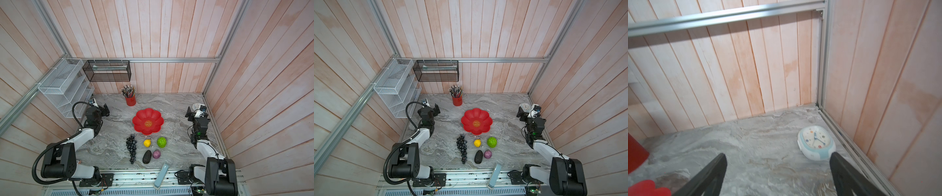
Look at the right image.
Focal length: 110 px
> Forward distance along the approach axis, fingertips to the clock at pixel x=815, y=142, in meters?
0.161
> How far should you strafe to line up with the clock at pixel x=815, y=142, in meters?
0.110 to the right
